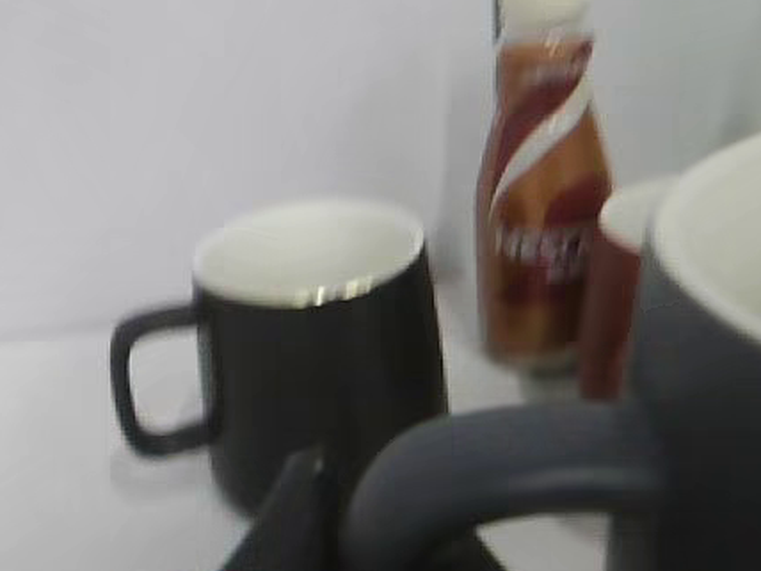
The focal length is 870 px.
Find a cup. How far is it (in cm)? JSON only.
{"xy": [312, 312], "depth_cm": 26.3}
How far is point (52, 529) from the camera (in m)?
0.311
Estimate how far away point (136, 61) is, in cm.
40.8
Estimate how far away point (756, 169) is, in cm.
10.9
